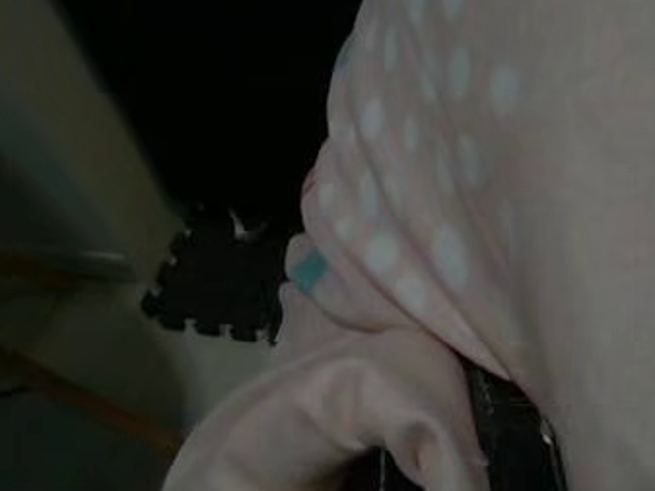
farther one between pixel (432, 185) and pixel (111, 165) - pixel (111, 165)
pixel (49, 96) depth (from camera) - 0.906 m
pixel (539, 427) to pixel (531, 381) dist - 0.006 m
